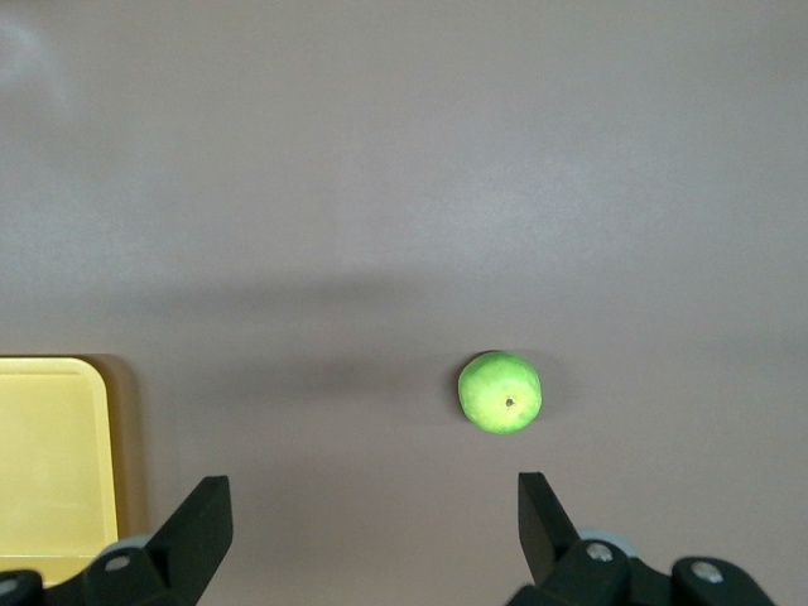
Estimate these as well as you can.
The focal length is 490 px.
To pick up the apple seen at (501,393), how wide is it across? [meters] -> roughly 0.078 m
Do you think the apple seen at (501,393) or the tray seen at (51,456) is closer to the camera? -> the apple
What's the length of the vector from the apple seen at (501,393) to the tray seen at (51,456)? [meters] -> roughly 0.501 m
